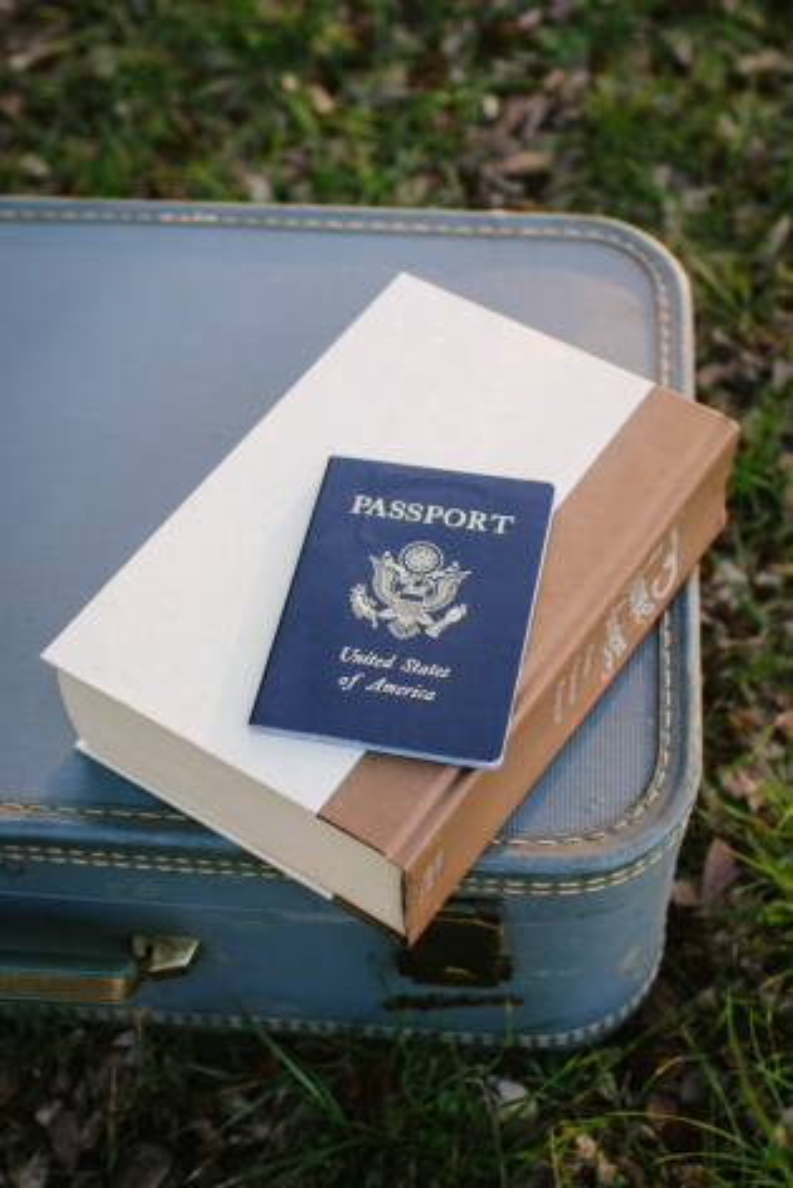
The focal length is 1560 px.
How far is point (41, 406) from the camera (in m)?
0.71
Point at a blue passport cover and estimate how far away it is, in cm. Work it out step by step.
Location: (409, 612)
Opposite edges: (343, 743), (477, 476)
Size in pixels = √((477 − 343)² + (743 − 476)²) = 299 px
Actual size ≈ 10.7 cm
Distance from the camera = focal length × actual size ÷ size in pixels = 1560 × 10.7 ÷ 299 = 55.8 cm
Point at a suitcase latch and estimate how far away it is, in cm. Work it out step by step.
Location: (459, 947)
Opposite edges: (404, 975), (502, 927)
Size in pixels = √((502 − 404)² + (975 − 927)²) = 109 px
Actual size ≈ 4.4 cm
Distance from the camera = focal length × actual size ÷ size in pixels = 1560 × 4.4 ÷ 109 = 63.0 cm
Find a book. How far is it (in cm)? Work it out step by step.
Location: (250, 544)
Opposite edges: (159, 796), (643, 378)
Size in pixels = √((643 − 159)² + (796 − 378)²) = 640 px
Actual size ≈ 24.1 cm
Distance from the camera = focal length × actual size ÷ size in pixels = 1560 × 24.1 ÷ 640 = 58.7 cm
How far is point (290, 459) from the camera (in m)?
0.62
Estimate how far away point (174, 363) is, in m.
0.73
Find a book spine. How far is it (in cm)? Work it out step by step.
Location: (565, 698)
Opposite edges: (409, 940), (731, 436)
Size in pixels = √((731 − 409)² + (940 − 436)²) = 598 px
Actual size ≈ 22.3 cm
Distance from the camera = focal length × actual size ÷ size in pixels = 1560 × 22.3 ÷ 598 = 58.2 cm
